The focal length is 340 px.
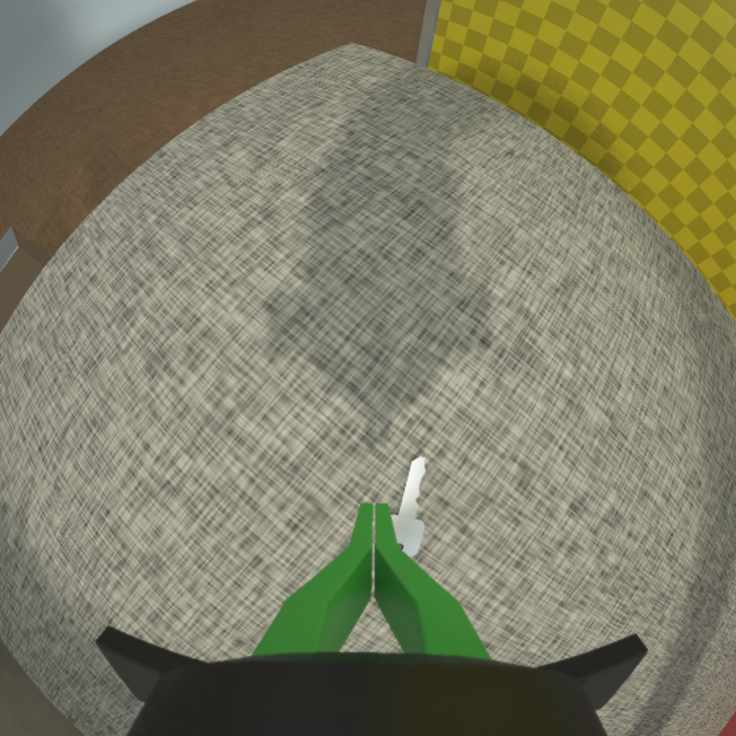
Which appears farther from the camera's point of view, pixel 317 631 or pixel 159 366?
pixel 159 366

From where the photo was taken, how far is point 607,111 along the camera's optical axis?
0.27 m

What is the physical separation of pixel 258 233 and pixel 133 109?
7.232 feet

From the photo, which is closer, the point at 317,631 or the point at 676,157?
the point at 317,631

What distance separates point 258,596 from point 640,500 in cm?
22.1

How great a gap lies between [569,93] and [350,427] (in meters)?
0.50

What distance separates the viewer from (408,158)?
19.5 centimetres

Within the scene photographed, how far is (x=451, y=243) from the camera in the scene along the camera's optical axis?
17.9 cm

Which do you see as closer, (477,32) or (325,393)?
(325,393)

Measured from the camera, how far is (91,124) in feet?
3.98

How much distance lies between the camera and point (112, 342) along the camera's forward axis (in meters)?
0.16

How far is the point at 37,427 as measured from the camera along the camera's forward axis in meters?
0.14

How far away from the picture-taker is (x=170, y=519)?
0.448 ft

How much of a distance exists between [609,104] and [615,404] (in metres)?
0.41

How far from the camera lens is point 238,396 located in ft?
0.50

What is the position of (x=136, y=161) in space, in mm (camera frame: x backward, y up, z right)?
(-1110, 962, -1079)

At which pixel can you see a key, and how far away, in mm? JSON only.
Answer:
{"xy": [408, 511], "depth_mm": 142}

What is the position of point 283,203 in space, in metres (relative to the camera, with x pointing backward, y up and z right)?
(-0.181, 0.098, -0.050)
